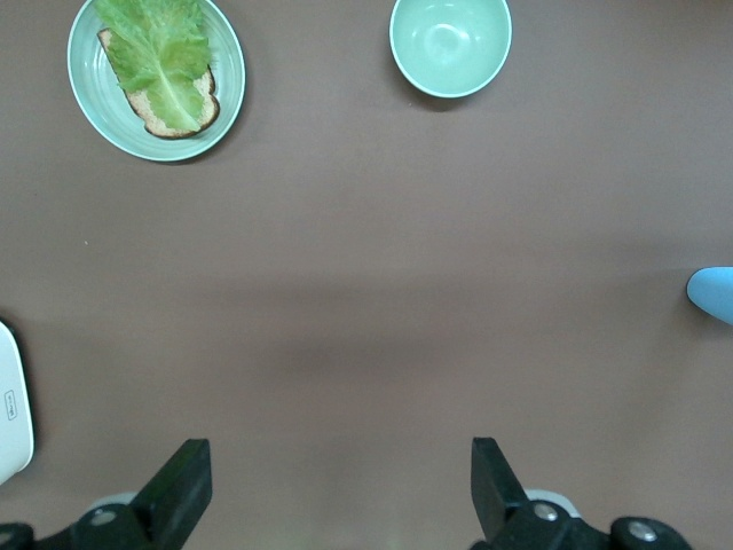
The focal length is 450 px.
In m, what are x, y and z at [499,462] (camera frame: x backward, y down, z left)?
(-0.129, 0.053, -0.038)

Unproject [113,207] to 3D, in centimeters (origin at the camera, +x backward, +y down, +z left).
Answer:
(-55.8, -9.1, 32.4)

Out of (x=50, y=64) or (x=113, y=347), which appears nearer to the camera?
(x=50, y=64)

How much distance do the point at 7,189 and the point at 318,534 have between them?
0.633m

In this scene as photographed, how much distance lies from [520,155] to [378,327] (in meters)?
0.287

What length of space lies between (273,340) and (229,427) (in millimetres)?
146

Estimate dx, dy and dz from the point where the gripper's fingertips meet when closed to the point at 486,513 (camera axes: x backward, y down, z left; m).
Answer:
(0.035, 0.007, -0.044)

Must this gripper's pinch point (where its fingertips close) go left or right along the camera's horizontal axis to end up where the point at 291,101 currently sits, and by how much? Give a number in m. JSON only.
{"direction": "left", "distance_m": 0.085}

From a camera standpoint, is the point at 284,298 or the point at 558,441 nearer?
the point at 284,298

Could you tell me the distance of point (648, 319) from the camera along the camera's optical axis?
2.001 ft

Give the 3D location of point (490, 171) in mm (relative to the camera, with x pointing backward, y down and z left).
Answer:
(-562, -138, -153)

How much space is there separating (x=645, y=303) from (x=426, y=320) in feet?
0.993

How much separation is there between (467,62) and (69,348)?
63.1 cm

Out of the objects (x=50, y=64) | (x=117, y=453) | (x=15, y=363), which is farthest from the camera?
(x=117, y=453)

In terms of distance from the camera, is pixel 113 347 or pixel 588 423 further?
pixel 588 423

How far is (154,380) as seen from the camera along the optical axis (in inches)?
23.89

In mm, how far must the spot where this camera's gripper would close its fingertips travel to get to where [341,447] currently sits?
505

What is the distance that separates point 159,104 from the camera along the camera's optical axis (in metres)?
0.502

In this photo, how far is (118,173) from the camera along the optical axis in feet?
1.803

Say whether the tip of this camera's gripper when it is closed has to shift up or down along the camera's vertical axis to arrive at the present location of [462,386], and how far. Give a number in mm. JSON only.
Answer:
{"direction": "down", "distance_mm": 87}

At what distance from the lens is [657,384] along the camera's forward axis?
63.1cm

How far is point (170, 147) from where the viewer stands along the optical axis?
0.536 m

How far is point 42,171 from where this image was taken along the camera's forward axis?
54.6cm

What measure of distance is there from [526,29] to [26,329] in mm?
745

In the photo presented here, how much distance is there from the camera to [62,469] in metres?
0.630

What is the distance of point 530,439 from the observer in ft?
2.108

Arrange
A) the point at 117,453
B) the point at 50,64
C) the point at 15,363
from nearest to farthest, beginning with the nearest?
the point at 50,64, the point at 15,363, the point at 117,453
